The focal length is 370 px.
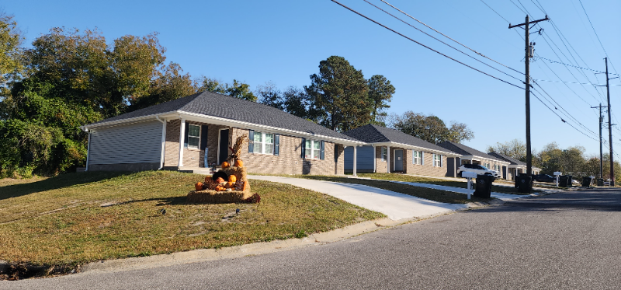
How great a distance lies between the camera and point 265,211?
9.52m

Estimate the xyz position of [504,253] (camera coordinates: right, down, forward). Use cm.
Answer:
(306, 172, 580)

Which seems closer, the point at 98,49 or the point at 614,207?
the point at 614,207

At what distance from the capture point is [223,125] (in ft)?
65.9

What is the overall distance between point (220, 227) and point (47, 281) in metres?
3.33

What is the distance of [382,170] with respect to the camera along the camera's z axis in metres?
32.5

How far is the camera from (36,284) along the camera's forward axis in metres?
5.09

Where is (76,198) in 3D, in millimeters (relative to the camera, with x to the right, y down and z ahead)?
(-8251, 1888, 12938)

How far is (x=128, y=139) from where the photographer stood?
67.7ft

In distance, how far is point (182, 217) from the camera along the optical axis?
8.96 m

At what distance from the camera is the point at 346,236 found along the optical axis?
812 centimetres

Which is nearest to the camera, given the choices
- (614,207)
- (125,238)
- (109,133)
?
(125,238)

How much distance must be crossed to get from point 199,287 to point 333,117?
1838 inches

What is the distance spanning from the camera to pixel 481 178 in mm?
15844

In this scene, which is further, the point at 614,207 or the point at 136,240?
the point at 614,207

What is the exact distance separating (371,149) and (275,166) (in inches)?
504

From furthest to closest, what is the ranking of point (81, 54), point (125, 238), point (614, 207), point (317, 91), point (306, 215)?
1. point (317, 91)
2. point (81, 54)
3. point (614, 207)
4. point (306, 215)
5. point (125, 238)

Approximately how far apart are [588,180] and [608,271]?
129ft

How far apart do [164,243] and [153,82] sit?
115 ft

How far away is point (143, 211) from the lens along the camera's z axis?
9.76 meters

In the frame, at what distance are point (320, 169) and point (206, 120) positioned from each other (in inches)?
363

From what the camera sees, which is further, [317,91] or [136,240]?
[317,91]

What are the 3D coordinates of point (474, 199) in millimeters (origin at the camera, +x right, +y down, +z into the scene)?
(6903, 2285, 15430)
